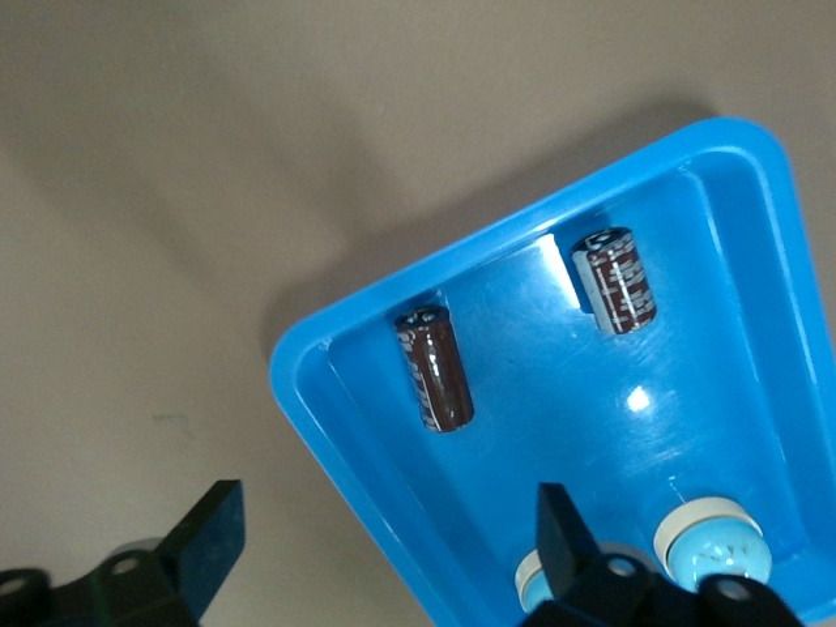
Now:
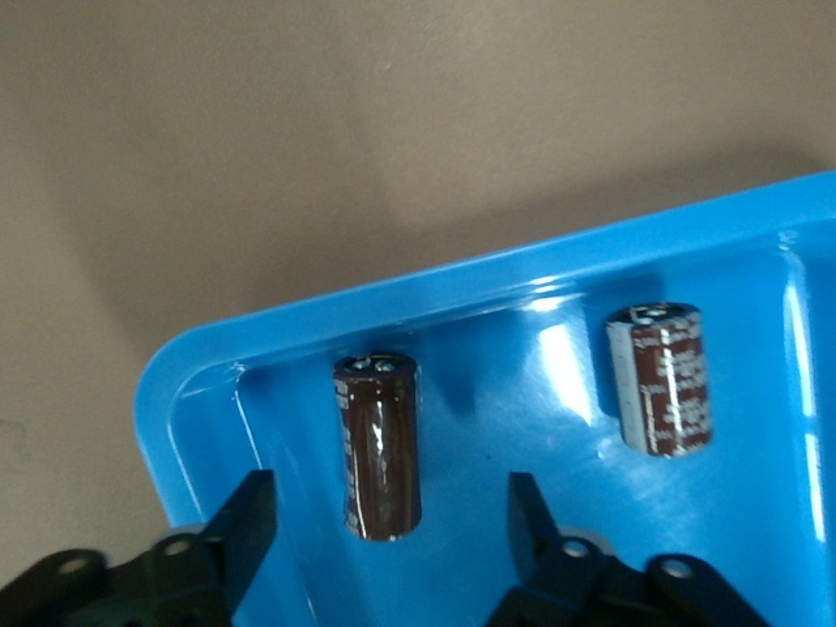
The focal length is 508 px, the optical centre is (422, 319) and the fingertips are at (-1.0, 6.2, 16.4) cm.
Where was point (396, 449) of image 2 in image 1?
[448, 369]
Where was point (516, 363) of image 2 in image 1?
[516, 293]
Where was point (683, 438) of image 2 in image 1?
[636, 318]
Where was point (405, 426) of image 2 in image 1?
[451, 353]
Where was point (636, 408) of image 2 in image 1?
[602, 305]
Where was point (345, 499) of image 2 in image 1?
[421, 409]
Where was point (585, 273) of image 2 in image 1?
[548, 226]
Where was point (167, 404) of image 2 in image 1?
[291, 377]
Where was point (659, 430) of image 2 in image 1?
[620, 316]
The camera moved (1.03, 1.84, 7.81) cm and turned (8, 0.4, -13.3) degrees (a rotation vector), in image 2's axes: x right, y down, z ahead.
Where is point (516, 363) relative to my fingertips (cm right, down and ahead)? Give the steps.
Same point in image 1: (516, 293)
Lens distortion: small
Corrected for the turn = (516, 293) rotated by (-8, -0.4, 13.3) degrees = (508, 385)
Parallax in y = 385 - 363 = 22 px
Pixels from centre = 385 - 319 = 66 px
Depth = (focal length × move down - pixels from centre × move ahead) / parallax = (508 × 1.84 - 66 × 7.81) / 22 = (934.72 - 515.46) / 22 = 419.26 / 22 = 19.1 cm
Right of the camera = (x - centre x) × depth / focal length = (516 - 422) × 19.1 / 508 = 3.5 cm
Down from the camera = (y - centre y) × depth / focal length = (363 - 319) × 19.1 / 508 = 1.7 cm
Offset = (right, down, depth) - fingertips = (3.5, 1.7, 19.1) - (-1.0, 6.2, 16.4) = (4.5, -4.5, 2.7) cm
Between the fingers? no
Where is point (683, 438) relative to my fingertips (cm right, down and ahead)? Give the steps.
Same point in image 1: (636, 318)
Lens distortion: small
Corrected for the turn = (636, 318) rotated by (-8, -0.4, 13.3) degrees = (621, 438)
Parallax in x = 621 - 683 = -62 px
Pixels from centre = 621 - 422 = 199 px
Depth = (focal length × move right - pixels from centre × move ahead) / parallax = (508 × 1.03 - 199 × 7.81) / (-62) = (523.24 - 1554.19) / (-62) = -1030.95 / (-62) = 16.6 cm
Right of the camera = (x - centre x) × depth / focal length = (683 - 422) × 16.6 / 508 = 8.5 cm
Down from the camera = (y - centre y) × depth / focal length = (438 - 319) × 16.6 / 508 = 3.9 cm
Offset = (right, down, depth) - fingertips = (8.5, 3.9, 16.6) - (-1.0, 6.2, 16.4) = (9.5, -2.3, 0.2) cm
Between the fingers? no
